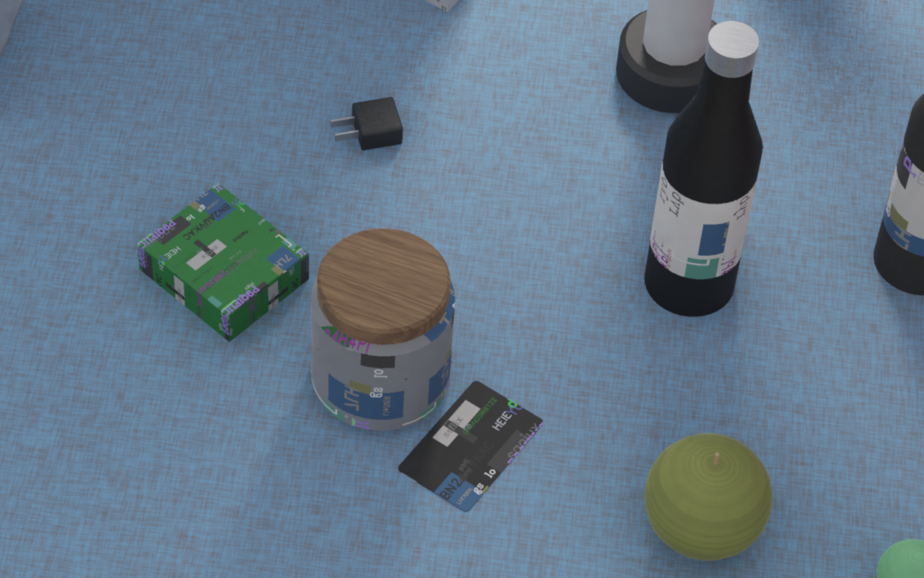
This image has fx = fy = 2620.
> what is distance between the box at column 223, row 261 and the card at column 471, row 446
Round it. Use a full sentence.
The segment joining the box at column 223, row 261 and the card at column 471, row 446 has a length of 0.2 m.
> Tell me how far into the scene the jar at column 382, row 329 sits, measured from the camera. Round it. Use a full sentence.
The distance from the camera to the jar at column 382, row 329 is 1.6 m.
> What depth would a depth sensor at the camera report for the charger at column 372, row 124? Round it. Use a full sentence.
The distance between the lens and the charger at column 372, row 124 is 1.8 m.
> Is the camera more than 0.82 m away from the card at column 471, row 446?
yes
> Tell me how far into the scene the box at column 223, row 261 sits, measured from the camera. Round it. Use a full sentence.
The range from the camera to the box at column 223, row 261 is 1.7 m.
